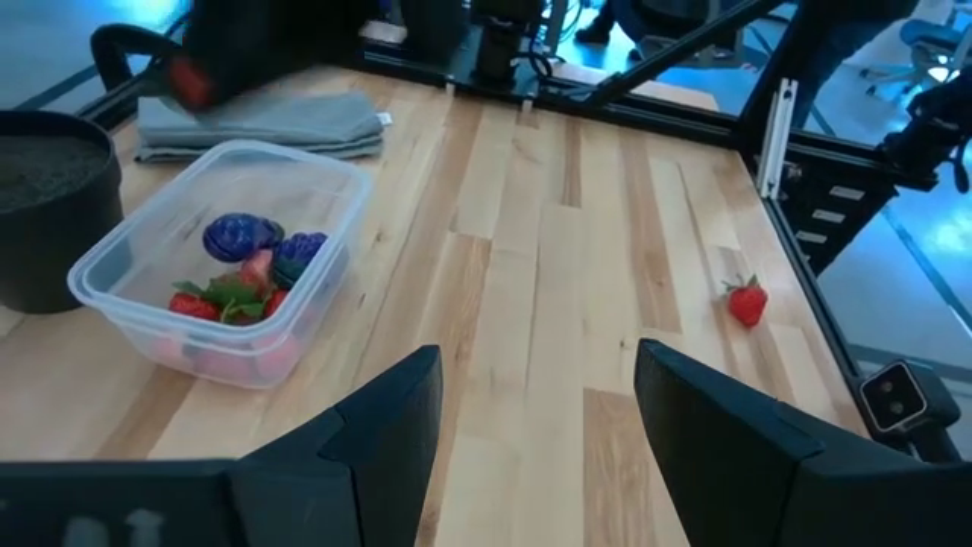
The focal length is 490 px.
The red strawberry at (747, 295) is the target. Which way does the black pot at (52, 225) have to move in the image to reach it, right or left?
Right.
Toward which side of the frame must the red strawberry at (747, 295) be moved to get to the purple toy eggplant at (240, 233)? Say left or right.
Left.
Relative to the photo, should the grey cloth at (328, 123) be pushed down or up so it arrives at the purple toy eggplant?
Down.
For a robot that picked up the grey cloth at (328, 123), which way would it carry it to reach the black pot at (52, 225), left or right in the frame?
Left.
